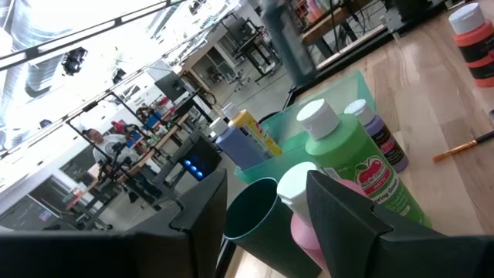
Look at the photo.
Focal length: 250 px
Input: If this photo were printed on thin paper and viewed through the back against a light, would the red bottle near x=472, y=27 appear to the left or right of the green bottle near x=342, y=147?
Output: Left.
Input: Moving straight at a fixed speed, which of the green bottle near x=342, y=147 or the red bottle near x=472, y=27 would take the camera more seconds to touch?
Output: The red bottle.
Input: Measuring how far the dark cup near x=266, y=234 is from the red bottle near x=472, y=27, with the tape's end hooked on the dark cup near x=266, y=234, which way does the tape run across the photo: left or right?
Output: Right.
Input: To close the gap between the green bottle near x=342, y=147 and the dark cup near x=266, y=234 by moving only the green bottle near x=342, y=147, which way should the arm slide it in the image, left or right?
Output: Left.
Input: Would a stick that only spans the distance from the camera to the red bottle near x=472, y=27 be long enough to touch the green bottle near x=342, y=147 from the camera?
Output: Yes.
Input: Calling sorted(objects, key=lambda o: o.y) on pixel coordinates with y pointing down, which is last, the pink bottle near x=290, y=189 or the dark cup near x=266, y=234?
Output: The dark cup.
